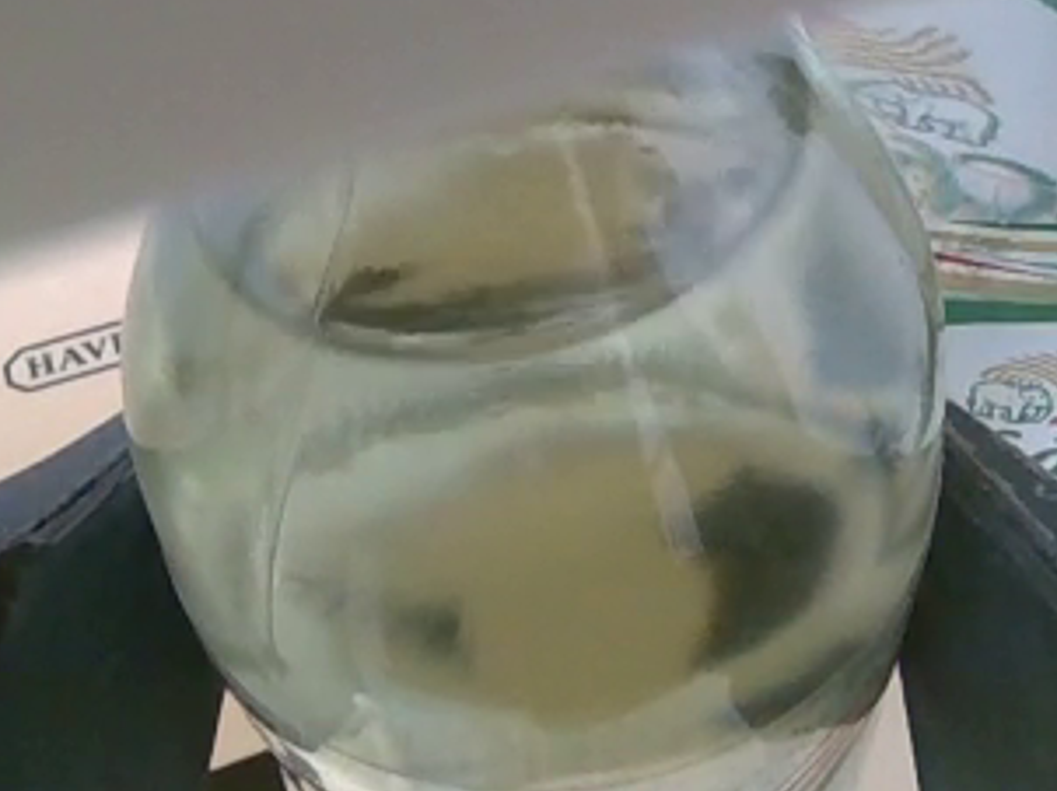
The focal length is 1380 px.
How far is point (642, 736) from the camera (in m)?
0.097
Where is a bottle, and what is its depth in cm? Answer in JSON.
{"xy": [540, 418], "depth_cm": 8.9}
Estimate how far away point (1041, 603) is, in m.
0.087
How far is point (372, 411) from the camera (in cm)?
8.8
